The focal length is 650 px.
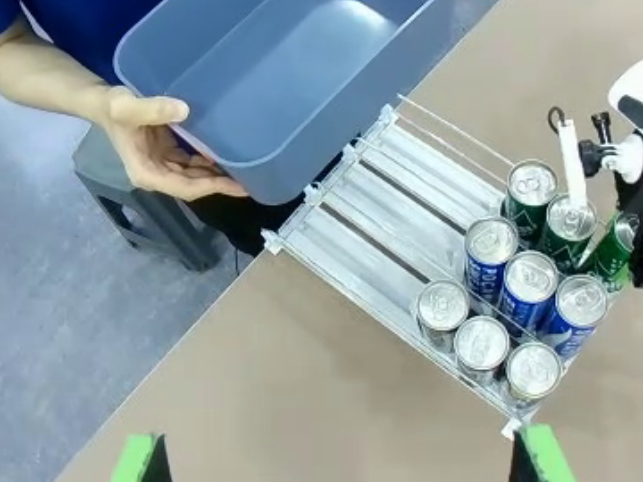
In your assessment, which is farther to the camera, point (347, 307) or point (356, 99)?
point (347, 307)

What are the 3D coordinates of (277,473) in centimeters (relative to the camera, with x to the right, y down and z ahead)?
(-5.1, 26.4, 69.7)

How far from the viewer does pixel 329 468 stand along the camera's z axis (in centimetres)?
68.8

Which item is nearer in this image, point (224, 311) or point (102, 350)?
point (224, 311)

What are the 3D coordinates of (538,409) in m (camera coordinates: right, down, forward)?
(0.237, 0.185, 0.661)

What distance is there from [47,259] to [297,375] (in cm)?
147.8

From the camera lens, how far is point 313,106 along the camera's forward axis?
1.933 ft

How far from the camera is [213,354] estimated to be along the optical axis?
0.767 m

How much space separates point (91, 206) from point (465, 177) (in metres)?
1.515

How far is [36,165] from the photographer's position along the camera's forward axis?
6.909ft

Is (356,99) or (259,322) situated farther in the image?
(259,322)

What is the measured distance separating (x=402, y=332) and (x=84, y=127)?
1746mm

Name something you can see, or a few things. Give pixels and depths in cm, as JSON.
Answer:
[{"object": "dark blue rectangular plastic bin", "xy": [304, 41], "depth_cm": 61.8}]

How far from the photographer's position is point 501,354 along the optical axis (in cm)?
57.7

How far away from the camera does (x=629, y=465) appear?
2.035 ft

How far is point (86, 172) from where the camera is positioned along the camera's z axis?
1.512m

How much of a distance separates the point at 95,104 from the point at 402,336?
1.361ft

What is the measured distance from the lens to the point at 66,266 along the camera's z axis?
75.31 inches
